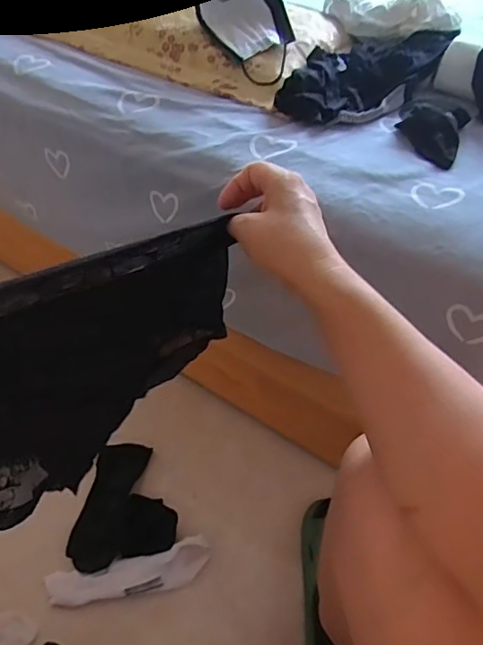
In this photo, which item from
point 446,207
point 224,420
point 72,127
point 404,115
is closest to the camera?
point 446,207

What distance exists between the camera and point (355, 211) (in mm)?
517

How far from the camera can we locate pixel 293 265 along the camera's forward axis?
1.166ft

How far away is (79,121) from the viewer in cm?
65.4

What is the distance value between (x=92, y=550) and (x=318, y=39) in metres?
0.78

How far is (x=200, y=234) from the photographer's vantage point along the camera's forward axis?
42.1 centimetres

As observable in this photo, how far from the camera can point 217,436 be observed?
86.2cm

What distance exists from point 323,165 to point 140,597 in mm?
607

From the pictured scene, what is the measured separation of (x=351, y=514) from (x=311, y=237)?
20.3 centimetres

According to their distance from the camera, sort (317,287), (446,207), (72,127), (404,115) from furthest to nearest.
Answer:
(72,127) > (404,115) > (446,207) > (317,287)

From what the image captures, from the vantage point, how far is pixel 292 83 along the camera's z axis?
622 millimetres

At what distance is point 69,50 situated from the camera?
0.73 metres

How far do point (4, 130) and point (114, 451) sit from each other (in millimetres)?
505

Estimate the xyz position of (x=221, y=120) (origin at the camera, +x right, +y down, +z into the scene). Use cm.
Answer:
(-2.4, -24.3, 61.9)

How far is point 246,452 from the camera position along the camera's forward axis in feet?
2.76

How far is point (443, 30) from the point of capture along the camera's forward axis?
0.72 meters

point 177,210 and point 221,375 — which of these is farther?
point 221,375

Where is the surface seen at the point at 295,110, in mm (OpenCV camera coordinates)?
(66, -258, 623)

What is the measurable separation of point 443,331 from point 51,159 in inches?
21.91

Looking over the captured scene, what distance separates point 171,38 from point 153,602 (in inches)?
30.09

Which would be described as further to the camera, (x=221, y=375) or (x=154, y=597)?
(x=221, y=375)

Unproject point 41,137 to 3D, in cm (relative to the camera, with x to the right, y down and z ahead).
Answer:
(-27.3, -25.2, 70.1)
